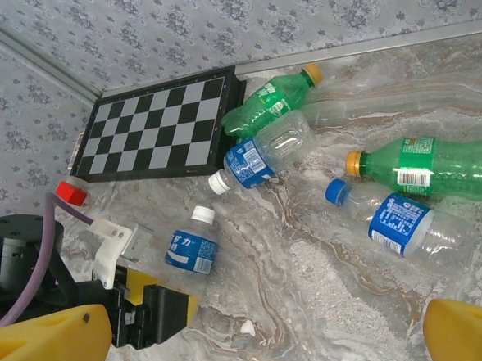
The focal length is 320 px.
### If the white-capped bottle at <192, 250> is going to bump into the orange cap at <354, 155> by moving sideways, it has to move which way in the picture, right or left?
right

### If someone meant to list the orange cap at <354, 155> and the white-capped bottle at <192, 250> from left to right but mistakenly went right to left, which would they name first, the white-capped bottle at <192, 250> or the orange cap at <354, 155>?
the orange cap

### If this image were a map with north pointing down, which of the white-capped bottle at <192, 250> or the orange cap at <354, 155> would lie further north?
the white-capped bottle

